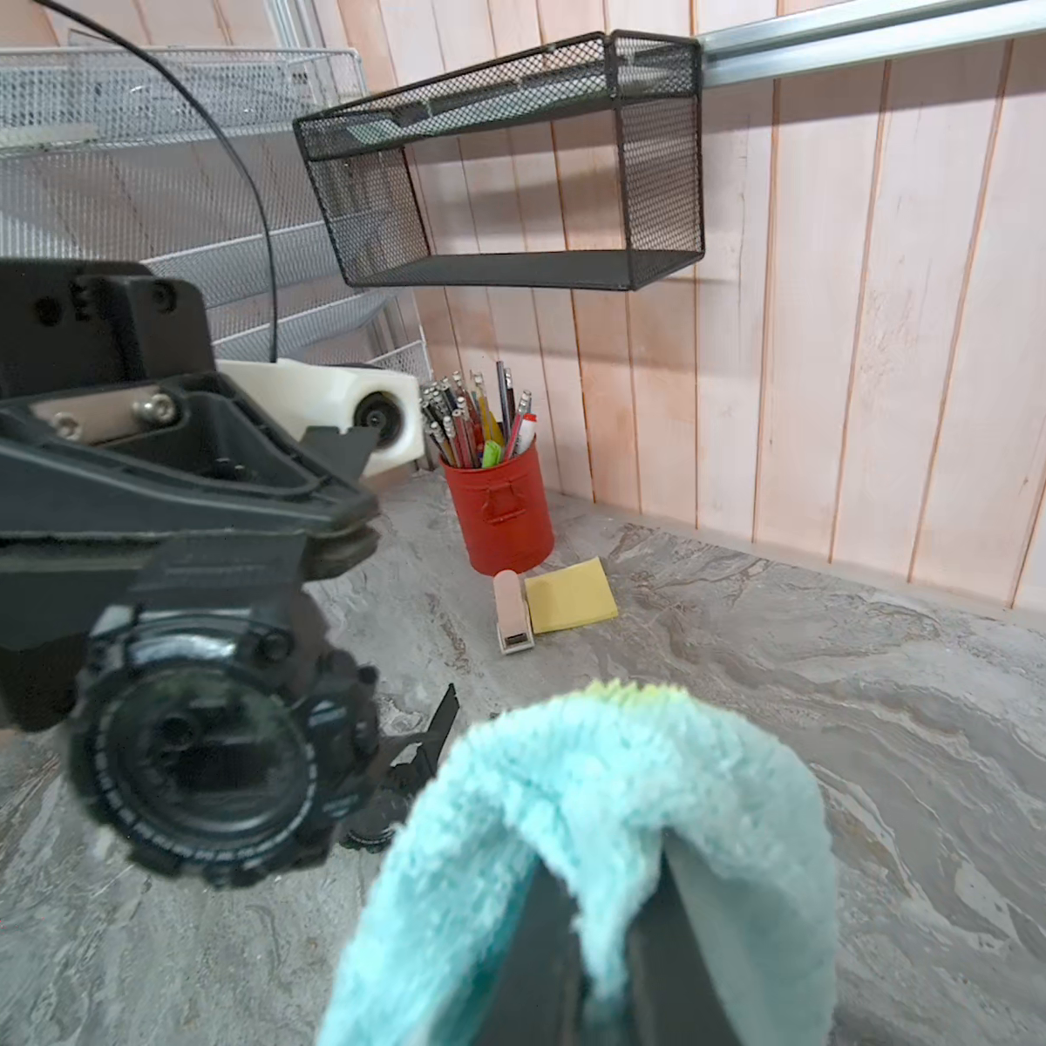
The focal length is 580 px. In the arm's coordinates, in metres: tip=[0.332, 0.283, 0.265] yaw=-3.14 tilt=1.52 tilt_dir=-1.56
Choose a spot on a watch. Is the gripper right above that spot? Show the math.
Watch: pixel (228, 724)
Spot straight below the gripper: (636, 854)
Error right in the image: about -0.073 m
Error up in the image: about 0.019 m
Image right, in the arm's axes = (cos(yaw), sin(yaw)) = (cos(-3.14), sin(-3.14)) = (-1.000, -0.002)
Image up, in the arm's axes = (-sin(yaw), cos(yaw)) = (0.002, -1.000)
Move = error right * image right + error up * image up = -0.073 * (-1.000, -0.002) + 0.019 * (0.002, -1.000) = (0.073, -0.019) m
Goal = tip + move = (0.332, 0.283) + (0.073, -0.019) = (0.405, 0.264) m
Length of the move = sqrt(0.073^2 + (-0.019)^2) = 0.075 m
Lined up (within 0.02 m)? 0.075 >= 0.02, so no
